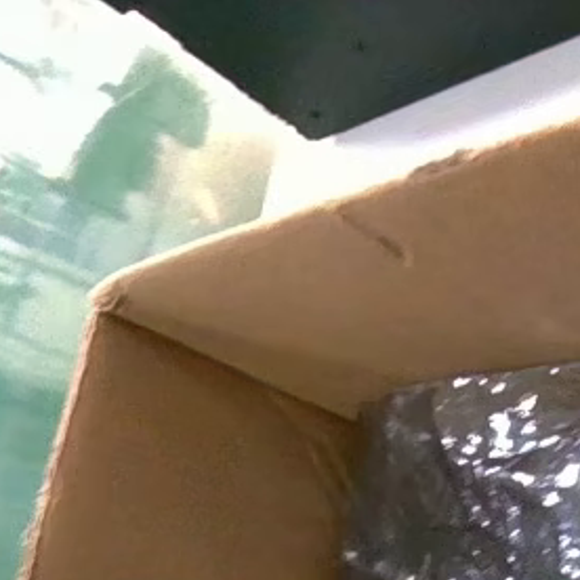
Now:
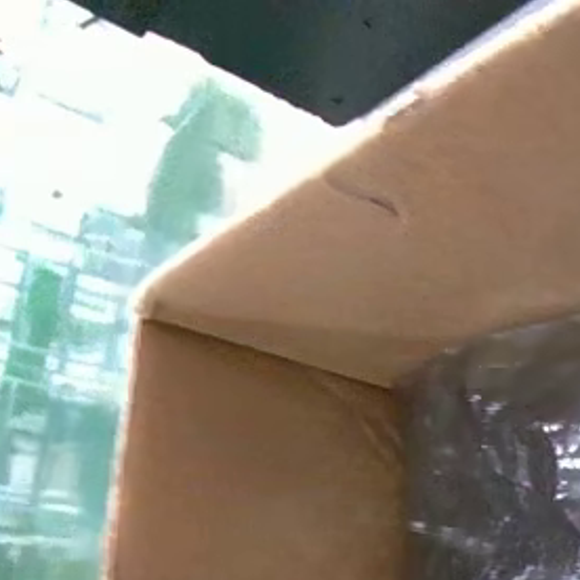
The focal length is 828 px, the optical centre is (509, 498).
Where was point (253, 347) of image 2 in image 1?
[211, 355]
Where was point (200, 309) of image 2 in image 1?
[168, 313]
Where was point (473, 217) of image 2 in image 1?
[477, 272]
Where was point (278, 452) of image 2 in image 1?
[222, 466]
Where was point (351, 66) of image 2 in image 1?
[335, 84]
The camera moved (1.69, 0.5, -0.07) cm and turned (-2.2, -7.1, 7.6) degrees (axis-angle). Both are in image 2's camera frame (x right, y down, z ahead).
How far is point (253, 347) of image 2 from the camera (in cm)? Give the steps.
Same point in image 1: (211, 355)
Lens distortion: small
Without the rotation = (211, 355) rotated by (2.2, 7.1, -7.6) degrees = (303, 361)
Disparity in x = 303 - 253 = 50 px
Pixels from centre = 303 - 509 = -206 px
Depth = (focal length * move right - pixels from centre * move ahead) / disparity = (828 * 1.69 - (-206) * (-0.07)) / 50 = (1399.32 - 14.42) / 50 = 1384.9 / 50 = 27.7 cm
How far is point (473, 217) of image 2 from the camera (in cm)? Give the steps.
Same point in image 1: (477, 272)
Lens distortion: small
Without the rotation = (477, 272) rotated by (2.2, 7.1, -7.6) degrees = (548, 237)
Disparity in x = 548 - 473 = 75 px
Pixels from centre = 548 - 509 = 39 px
Depth = (focal length * move right - pixels from centre * move ahead) / disparity = (828 * 1.69 - 39 * (-0.07)) / 75 = (1399.32 - (-2.73)) / 75 = 1402.05 / 75 = 18.7 cm
